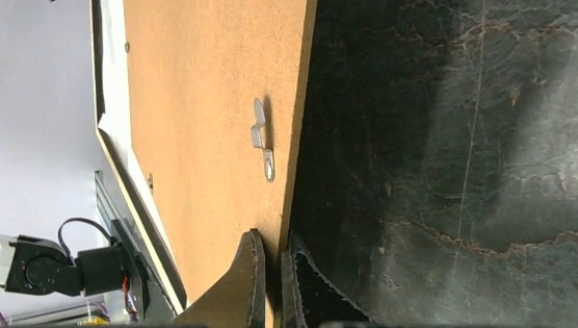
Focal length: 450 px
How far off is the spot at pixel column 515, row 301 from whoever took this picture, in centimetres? 12.5
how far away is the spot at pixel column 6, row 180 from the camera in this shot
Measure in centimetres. 79.6
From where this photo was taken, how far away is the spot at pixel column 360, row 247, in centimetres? 18.3
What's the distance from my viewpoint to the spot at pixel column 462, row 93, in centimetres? 13.6
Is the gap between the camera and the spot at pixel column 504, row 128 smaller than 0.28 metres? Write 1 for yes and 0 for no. 1
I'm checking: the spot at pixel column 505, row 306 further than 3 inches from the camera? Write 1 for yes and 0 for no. 1
